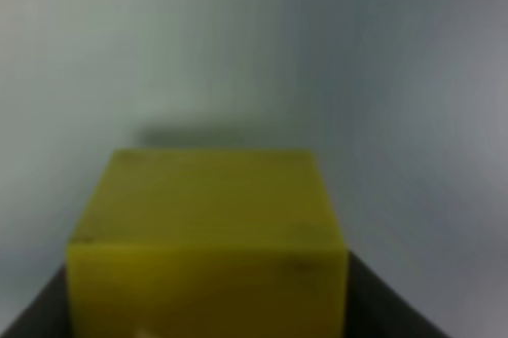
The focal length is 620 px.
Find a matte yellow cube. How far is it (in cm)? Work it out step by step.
Location: (207, 256)
Edge pixels: (68, 262), (347, 262)
Size in the image = 347 - 68 = 279 px
Actual size ≈ 4.2 cm
Distance from the camera = focal length · actual size / size in the image = 620 · 4.2 / 279 = 9.3 cm
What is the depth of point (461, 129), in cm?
14.8
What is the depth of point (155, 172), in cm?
11.9
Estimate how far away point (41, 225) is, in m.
0.15
